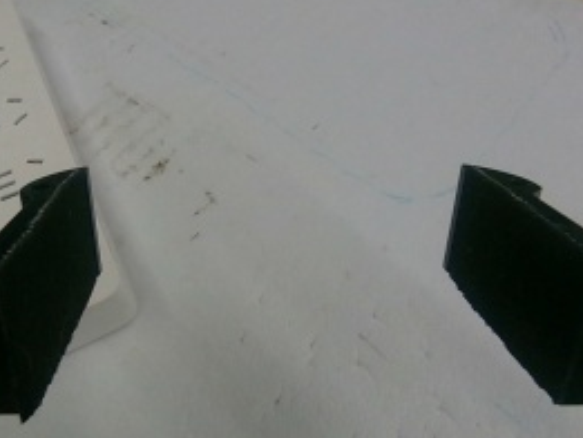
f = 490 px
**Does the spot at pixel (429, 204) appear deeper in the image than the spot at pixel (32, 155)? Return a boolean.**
True

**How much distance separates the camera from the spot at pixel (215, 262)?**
It's 0.212m away.

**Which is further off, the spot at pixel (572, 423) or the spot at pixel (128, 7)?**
That would be the spot at pixel (128, 7).

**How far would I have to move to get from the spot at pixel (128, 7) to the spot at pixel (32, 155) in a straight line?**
Looks like 0.149m.

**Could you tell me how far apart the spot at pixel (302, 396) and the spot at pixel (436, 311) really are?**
It comes to 0.066m.

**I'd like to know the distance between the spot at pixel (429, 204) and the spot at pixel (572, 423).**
The distance is about 0.101m.

